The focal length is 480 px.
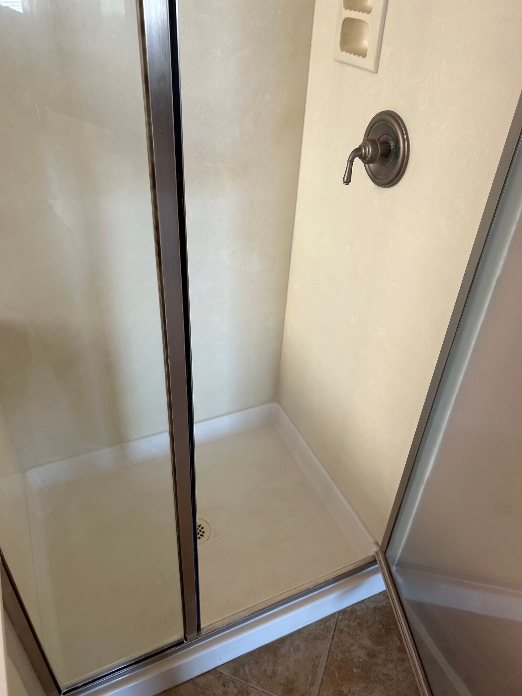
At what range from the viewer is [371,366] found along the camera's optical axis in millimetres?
1349

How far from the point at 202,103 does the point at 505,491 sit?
1.23 m

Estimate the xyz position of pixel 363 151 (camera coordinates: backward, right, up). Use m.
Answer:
(-1.08, 0.23, 0.44)

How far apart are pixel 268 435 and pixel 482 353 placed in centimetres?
114

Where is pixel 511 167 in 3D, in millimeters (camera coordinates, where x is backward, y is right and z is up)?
(-846, 440, 316)

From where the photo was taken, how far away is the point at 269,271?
5.58 feet

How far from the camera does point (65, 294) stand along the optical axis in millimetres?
998

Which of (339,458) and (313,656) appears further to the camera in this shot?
(339,458)

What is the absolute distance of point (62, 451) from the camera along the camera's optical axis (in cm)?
108

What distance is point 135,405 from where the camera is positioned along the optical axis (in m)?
0.92

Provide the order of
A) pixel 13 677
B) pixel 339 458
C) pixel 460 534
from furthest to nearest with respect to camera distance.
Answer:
pixel 339 458
pixel 460 534
pixel 13 677

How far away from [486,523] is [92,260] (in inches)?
38.5

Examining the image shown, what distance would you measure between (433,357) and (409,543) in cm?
56

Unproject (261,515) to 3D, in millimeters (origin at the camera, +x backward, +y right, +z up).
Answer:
(-1665, 2, -580)

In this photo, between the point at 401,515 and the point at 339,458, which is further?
the point at 339,458

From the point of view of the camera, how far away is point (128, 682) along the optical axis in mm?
1156

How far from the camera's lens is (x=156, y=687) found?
3.98 ft

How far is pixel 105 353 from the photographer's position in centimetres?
111

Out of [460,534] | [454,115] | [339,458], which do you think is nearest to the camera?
[454,115]

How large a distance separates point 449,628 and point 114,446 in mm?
907

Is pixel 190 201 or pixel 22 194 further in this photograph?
pixel 190 201

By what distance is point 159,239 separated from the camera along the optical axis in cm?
63

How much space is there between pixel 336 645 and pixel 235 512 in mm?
508
